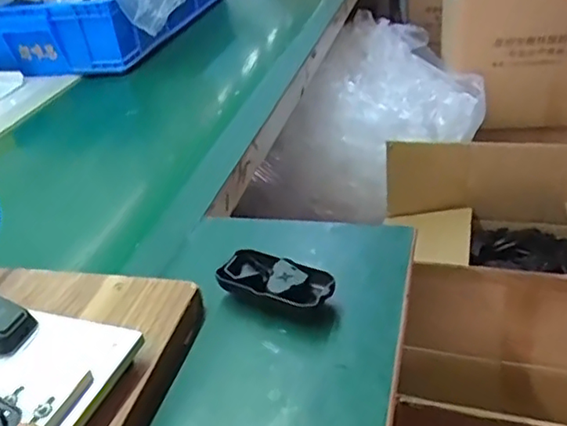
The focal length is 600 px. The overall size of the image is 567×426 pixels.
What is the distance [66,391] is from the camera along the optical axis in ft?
1.398

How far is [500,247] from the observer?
112.1 centimetres

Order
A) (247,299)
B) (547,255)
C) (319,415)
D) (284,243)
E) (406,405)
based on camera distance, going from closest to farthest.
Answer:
(319,415) → (247,299) → (284,243) → (406,405) → (547,255)

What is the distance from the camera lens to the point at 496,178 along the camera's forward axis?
1.174 meters

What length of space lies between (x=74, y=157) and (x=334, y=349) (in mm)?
900

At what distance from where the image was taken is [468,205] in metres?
1.235

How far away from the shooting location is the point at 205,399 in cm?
49.5

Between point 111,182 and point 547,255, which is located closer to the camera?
point 547,255

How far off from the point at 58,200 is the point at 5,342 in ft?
2.667

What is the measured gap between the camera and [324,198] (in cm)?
133.7

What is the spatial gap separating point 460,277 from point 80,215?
0.801 metres

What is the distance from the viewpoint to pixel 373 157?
1.208 metres

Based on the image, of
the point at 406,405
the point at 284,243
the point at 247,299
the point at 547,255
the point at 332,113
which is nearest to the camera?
the point at 247,299

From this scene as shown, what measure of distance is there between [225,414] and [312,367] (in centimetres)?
8.0

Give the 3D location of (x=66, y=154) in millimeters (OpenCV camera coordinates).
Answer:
(-444, -119, 1232)

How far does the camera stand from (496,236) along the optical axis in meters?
1.148

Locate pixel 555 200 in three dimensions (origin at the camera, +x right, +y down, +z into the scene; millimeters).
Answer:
(528, -24, 1170)

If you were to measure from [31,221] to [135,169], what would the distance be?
23.9 cm

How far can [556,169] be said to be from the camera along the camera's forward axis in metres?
1.118

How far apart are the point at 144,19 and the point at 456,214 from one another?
0.721 meters

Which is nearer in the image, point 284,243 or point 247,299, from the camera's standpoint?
point 247,299

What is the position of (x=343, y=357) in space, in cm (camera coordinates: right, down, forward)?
(5.0, 12.1, 50.4)

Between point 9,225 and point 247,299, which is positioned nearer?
point 247,299
